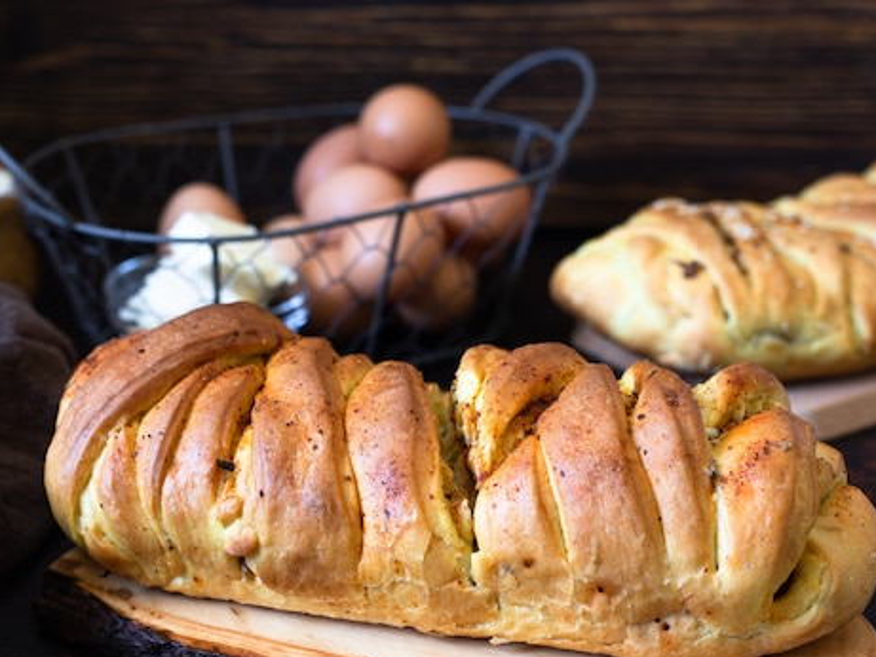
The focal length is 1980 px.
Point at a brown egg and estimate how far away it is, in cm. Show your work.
Pixel: (476, 209)
Edges: (422, 173), (523, 225)
Apparent size = √((523 − 422)² + (225 − 173)²) = 114 px
Actual size ≈ 5.1 cm
Distance = focal length × actual size / apparent size = 1980 × 5.1 / 114 = 88.6 cm
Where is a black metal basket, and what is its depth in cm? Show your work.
Pixel: (257, 175)
Edges: (29, 215), (548, 187)
Apparent size = √((548 − 29)² + (215 − 187)²) = 520 px
Actual size ≈ 28.2 cm
Distance = focal length × actual size / apparent size = 1980 × 28.2 / 520 = 107.4 cm
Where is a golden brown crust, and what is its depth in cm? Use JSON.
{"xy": [462, 494], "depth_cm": 67.6}
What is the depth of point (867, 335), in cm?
84.0
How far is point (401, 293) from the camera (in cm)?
87.3
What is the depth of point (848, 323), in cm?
84.2
